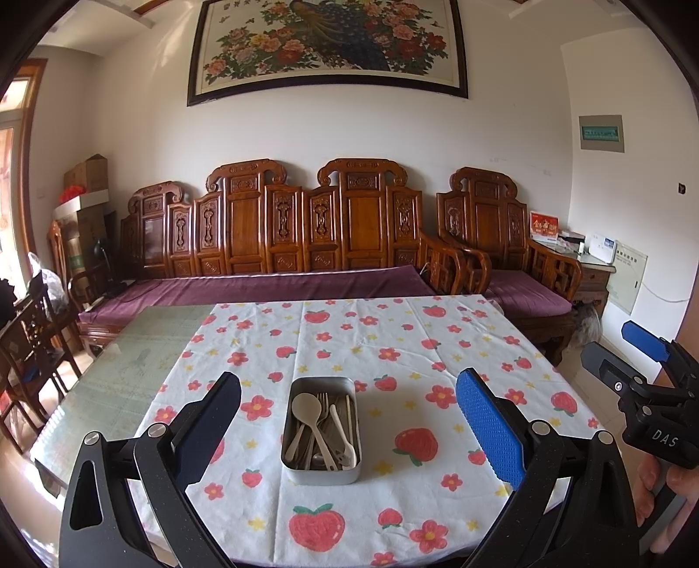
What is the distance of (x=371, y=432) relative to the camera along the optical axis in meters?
0.448

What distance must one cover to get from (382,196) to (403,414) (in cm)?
128.6

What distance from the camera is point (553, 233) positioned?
1.509m

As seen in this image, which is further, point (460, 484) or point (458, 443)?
point (458, 443)

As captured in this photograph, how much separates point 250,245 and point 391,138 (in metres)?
1.060

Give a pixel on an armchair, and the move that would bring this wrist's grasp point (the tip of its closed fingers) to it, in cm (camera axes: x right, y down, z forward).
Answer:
(503,245), offset (102.1, -38.0, 142.2)

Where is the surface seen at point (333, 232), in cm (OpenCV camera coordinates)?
(-9.0, -37.3, 151.0)

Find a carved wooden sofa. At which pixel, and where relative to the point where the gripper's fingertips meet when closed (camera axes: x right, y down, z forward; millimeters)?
[284,245], offset (-374, -336, 1379)

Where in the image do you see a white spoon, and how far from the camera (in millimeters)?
(308, 409), 468 millimeters

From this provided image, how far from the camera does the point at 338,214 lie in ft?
4.890

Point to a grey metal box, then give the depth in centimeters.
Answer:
[322,472], 32.3 centimeters

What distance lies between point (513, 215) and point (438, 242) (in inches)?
29.74

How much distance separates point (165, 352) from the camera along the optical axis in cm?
63.6

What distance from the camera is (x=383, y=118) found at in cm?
134.0

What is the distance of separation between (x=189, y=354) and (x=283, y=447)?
1.467ft

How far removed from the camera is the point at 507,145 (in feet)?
4.562

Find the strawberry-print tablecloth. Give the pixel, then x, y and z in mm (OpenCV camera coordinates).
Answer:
(393, 350), at (115, 136, 678)

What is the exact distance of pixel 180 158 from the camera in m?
1.334

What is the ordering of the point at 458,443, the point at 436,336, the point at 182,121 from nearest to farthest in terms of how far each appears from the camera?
the point at 458,443 < the point at 436,336 < the point at 182,121

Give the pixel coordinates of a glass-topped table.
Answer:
(131, 350)

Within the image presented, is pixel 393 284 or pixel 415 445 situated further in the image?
pixel 393 284

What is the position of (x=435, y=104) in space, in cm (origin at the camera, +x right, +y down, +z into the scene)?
(54.0, -120.2, 129.7)

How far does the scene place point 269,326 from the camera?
2.566 feet
